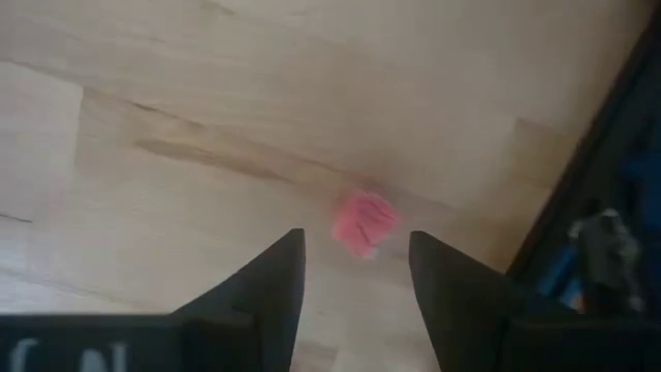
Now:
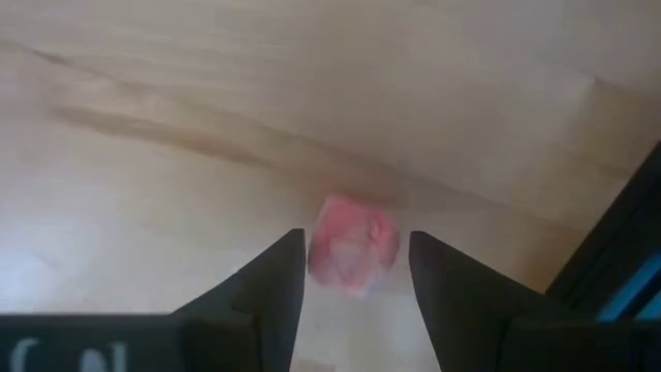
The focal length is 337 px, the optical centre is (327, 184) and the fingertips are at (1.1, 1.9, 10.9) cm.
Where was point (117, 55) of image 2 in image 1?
[188, 103]
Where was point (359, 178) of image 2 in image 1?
[358, 191]
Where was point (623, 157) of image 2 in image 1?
[546, 173]
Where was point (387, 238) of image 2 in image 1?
[382, 238]
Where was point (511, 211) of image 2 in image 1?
[470, 214]
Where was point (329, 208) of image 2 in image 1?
[337, 214]
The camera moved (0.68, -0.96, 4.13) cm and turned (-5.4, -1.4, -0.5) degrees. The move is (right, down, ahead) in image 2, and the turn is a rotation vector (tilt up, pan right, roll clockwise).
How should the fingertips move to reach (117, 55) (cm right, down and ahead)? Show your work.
Match in image 1: (188, 103)
Lens distortion: small
Corrected for the turn = (188, 103) rotated by (5.4, 1.4, 0.5) degrees = (195, 68)
Parallax in x = 195 − 117 = 78 px
Pixels from centre = 195 − 327 = -132 px
Depth = (focal length × move right − pixels from centre × move ahead) ÷ parallax = (337 × 0.68 − (-132) × 4.13) ÷ 78 = (229.16 − (-545.16)) ÷ 78 = 774.32 ÷ 78 = 9.9 cm
Right of the camera ≈ -6.3 cm
Down from the camera ≈ -3.9 cm
Offset = (right, down, depth) − fingertips = (-6.3, -3.9, 9.9) − (1.1, 1.9, 10.9) = (-7.4, -5.8, -1.0) cm
Would the fingertips close on that exact spot? no
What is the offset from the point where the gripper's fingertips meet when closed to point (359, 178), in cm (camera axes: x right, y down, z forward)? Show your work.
Match in image 1: (358, 191)
Lens distortion: small
Corrected for the turn = (358, 191) rotated by (5.4, 1.4, 0.5) degrees = (366, 159)
Parallax in y = 159 − 178 = -19 px
Pixels from centre = 159 − 184 = -25 px
Depth = (focal length × move down − pixels from centre × move ahead) ÷ parallax = (337 × (-0.96) − (-25) × 4.13) ÷ (-19) = (-323.52 − (-103.25)) ÷ (-19) = -220.27 ÷ (-19) = 11.6 cm
Right of the camera = (x − centre x) × depth ÷ focal length = (359 − 327) × 11.6 ÷ 337 = 1.1 cm
Down from the camera = (y − centre y) × depth ÷ focal length = (178 − 184) × 11.6 ÷ 337 = -0.2 cm
Offset = (right, down, depth) − fingertips = (1.1, -0.2, 11.6) − (1.1, 1.9, 10.9) = (0.0, -2.1, 0.7) cm
Would the fingertips close on that exact spot? maybe
